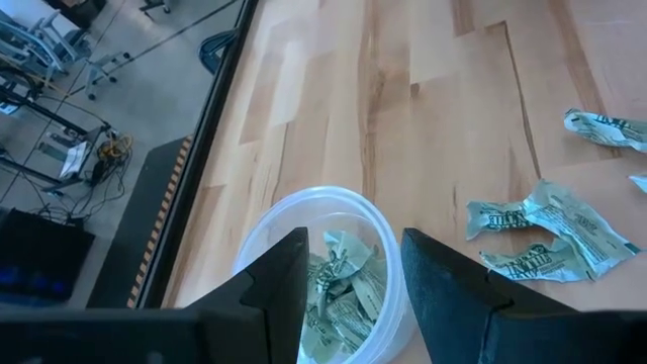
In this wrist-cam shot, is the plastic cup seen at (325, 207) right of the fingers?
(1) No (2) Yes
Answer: 1
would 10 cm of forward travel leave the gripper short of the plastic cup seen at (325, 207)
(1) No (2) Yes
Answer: 1
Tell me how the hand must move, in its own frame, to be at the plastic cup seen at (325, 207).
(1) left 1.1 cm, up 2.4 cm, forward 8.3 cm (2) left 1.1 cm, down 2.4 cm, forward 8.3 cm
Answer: 2
